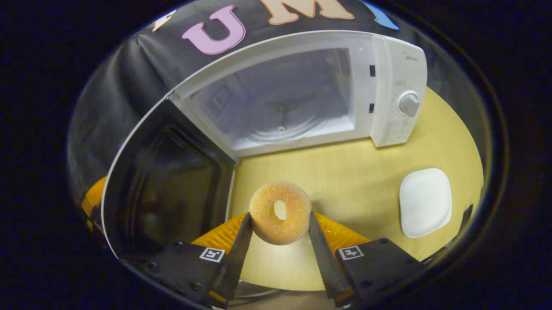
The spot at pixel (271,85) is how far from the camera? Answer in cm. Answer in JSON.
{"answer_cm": 37.6}

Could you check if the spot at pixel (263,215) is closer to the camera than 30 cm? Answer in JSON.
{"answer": true}

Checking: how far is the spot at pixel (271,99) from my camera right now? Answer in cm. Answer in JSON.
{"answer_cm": 38.5}

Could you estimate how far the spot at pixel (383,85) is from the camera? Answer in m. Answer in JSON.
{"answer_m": 0.125}

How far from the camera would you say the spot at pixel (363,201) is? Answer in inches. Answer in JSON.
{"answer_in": 7.7}

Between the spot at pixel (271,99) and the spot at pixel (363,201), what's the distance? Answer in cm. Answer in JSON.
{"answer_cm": 37.5}

